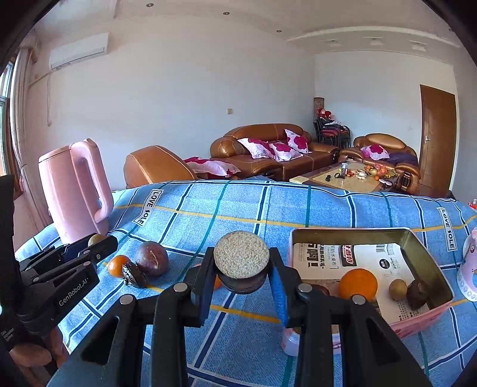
From the camera's spot, on which side of the round tan-topped disc should I tell someone to look for the purple-brown fruit located at 151,255, right or left? Answer: left
If the box drawn around the dark wrinkled fruit located at 133,276 is expanded until it covers the round tan-topped disc too, which vertical edge of the box stays where it was, the right or left one? Answer: left
If this shot were printed on clear film and looked at from the front, would the orange located at 358,281 appear on the right or left of the dark wrinkled fruit located at 133,276? Answer: right
If the orange located at 358,281 and the purple-brown fruit located at 151,255 got mixed up and traded places, where would the purple-brown fruit located at 151,255 sit relative to the orange located at 358,281 afterward, left or right? Answer: right
In the OpenGL convention, where the camera looks down the negative z axis, which object has the more negative z value, the round tan-topped disc or the purple-brown fruit located at 151,255? Answer: the purple-brown fruit
